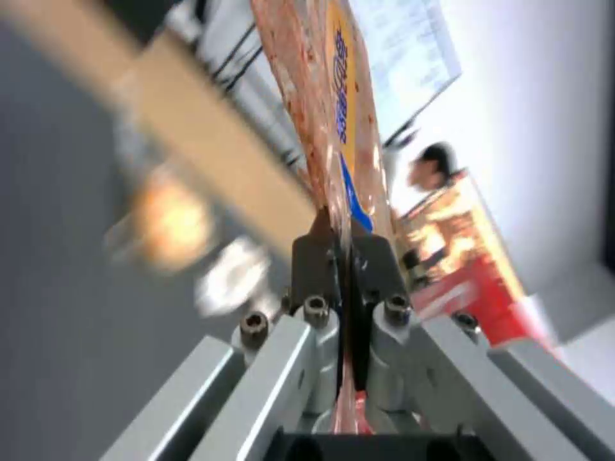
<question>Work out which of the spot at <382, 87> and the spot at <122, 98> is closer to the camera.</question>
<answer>Weighing the spot at <382, 87> against the spot at <122, 98> for camera distance, the nearer is the spot at <122, 98>.</answer>
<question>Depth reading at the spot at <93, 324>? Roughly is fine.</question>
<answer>The z-distance from the camera to the spot at <93, 324> is 248 mm.</answer>
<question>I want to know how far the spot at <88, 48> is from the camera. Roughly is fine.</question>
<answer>The spot at <88, 48> is at a depth of 386 mm.</answer>
